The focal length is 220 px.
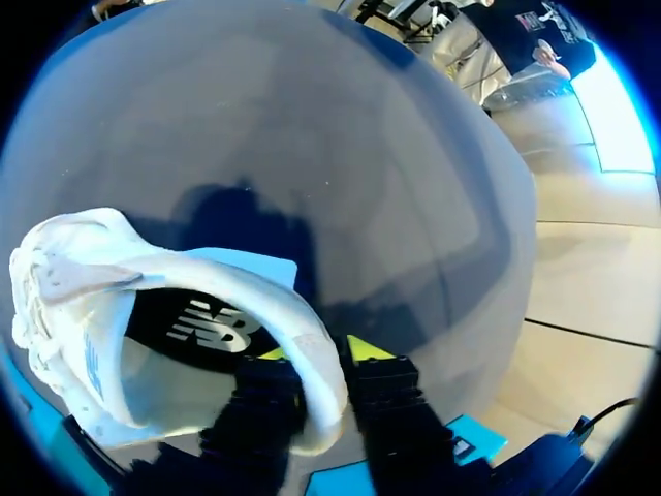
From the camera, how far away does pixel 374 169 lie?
0.625 ft

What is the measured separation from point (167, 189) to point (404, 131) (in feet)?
0.770

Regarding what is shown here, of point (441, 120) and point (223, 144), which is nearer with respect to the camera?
point (223, 144)

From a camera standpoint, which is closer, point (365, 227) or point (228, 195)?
point (228, 195)

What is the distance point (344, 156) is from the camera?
0.179 metres

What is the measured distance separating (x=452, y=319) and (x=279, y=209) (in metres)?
0.255

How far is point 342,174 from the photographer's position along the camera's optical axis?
0.179m

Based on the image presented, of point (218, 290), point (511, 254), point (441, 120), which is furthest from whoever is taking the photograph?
point (511, 254)

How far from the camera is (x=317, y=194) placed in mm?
172

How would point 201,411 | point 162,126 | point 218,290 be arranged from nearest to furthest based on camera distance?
1. point 218,290
2. point 162,126
3. point 201,411

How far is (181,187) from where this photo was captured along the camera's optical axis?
0.132m

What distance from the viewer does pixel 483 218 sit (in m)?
0.270

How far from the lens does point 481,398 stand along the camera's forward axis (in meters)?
0.352

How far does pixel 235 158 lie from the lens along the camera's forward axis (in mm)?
146

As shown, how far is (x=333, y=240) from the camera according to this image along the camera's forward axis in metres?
0.179

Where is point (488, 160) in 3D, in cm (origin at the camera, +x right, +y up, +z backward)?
(27.6, 16.0, -27.8)

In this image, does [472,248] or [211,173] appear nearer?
[211,173]

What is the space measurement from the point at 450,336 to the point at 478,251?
12.9 centimetres

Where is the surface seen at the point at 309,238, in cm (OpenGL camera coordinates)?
(-1.5, 1.2, -17.2)

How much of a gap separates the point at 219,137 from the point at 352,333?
0.204 m

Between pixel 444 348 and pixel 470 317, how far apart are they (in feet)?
0.222

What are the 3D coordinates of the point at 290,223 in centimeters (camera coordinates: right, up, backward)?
(-2.9, 2.2, -16.5)

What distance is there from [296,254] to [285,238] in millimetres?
16
